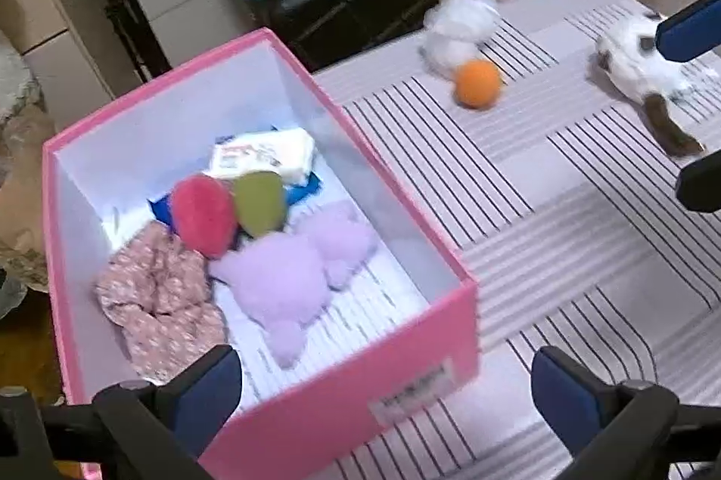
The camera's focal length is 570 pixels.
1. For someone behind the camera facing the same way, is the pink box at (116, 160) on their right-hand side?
no
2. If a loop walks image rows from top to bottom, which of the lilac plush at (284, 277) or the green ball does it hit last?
the lilac plush
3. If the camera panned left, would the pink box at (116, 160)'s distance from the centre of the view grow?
no
